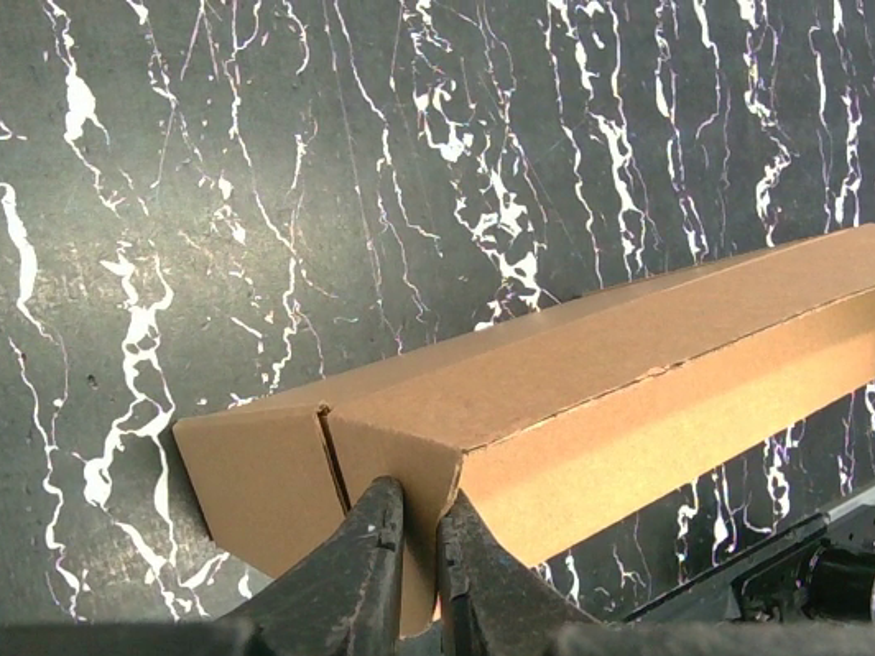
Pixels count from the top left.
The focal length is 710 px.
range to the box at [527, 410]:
15.3cm
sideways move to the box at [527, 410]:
right: 2.3cm
